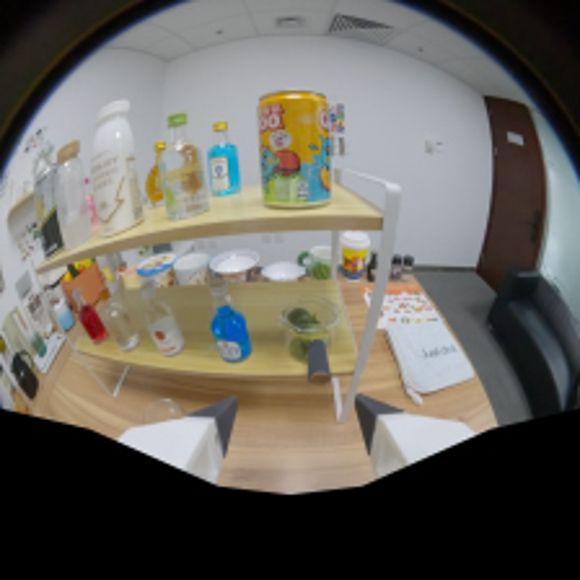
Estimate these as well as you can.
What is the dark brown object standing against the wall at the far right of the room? It is a door.
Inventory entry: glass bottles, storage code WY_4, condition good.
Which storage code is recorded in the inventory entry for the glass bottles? WY_4
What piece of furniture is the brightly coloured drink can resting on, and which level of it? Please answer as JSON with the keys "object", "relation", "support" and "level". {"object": "drink can", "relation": "on", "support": "shelf", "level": "top"}
I want to know how far the wooden table seen at (304,420) is from the camera. Answer in mm. ~337 millimetres
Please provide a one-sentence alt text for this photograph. A wide-angle view from a gripper shows a two-level shelf of bottles and other containers on a wooden table in a white-walled room.
